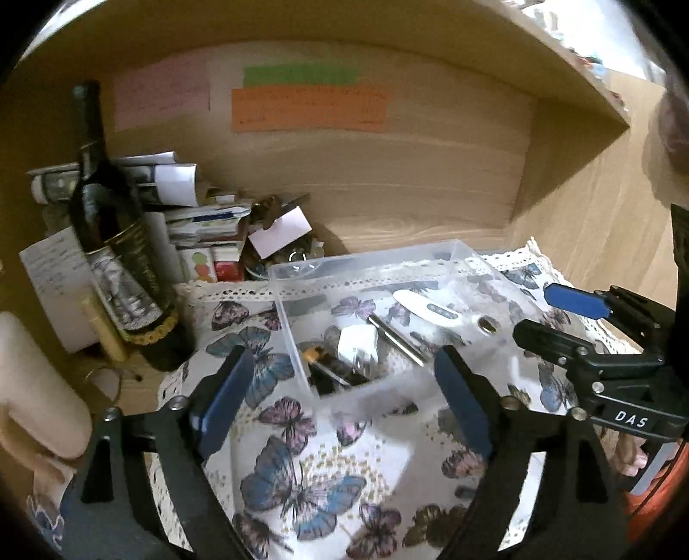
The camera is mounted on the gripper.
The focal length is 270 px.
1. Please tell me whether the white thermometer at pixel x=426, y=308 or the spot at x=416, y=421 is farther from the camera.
white thermometer at pixel x=426, y=308
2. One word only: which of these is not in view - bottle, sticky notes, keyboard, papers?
keyboard
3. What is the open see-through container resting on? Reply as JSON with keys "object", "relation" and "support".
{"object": "clear container", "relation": "on", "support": "butterfly-print cloth"}
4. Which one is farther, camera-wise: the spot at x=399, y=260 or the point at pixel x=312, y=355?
spot at x=399, y=260
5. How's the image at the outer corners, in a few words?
dark, vignetted corners
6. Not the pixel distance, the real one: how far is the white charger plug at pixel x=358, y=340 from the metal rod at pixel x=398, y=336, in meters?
0.057
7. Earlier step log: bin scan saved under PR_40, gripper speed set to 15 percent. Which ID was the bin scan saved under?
PR_40
